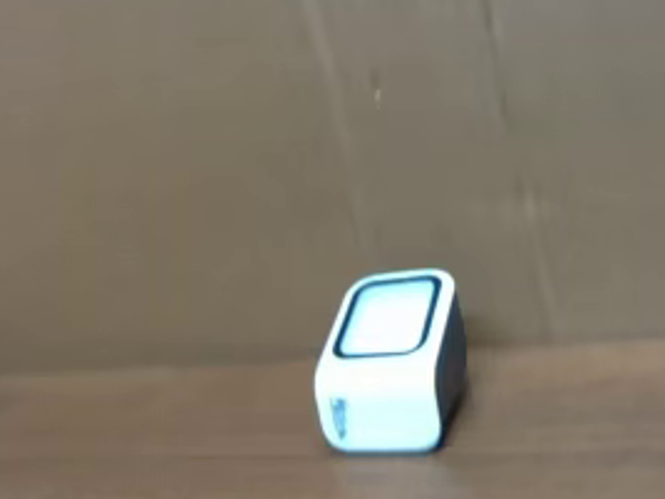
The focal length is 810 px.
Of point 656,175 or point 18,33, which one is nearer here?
point 656,175

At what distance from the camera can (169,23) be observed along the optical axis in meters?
0.71

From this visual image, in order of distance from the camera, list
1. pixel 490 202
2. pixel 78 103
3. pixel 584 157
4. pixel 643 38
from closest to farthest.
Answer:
pixel 643 38 < pixel 584 157 < pixel 490 202 < pixel 78 103

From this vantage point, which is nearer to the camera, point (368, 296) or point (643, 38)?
point (643, 38)

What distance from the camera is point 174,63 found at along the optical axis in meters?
0.73

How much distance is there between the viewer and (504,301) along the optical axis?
669 millimetres

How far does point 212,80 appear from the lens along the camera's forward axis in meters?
0.72

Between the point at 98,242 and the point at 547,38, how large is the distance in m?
0.50

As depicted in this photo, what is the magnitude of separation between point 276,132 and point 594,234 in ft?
0.92

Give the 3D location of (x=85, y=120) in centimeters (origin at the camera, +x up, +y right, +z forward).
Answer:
(12.5, -24.1, 79.6)

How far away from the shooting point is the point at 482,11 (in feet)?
1.96

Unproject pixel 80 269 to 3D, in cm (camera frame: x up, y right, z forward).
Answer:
(-2.2, -27.2, 87.3)

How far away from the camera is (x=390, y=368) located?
544mm

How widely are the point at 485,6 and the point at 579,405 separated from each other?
11.62 inches

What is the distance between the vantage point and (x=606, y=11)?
0.56 meters

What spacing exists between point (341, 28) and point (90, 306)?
433mm

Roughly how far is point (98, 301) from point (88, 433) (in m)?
0.19

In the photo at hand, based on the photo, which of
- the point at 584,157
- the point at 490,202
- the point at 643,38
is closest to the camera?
the point at 643,38

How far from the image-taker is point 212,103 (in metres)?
0.72

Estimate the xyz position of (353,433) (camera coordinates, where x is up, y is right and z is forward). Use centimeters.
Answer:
(-12.9, 1.5, 56.0)

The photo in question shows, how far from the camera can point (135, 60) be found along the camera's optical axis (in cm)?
74.5

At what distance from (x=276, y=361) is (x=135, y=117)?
0.27 meters
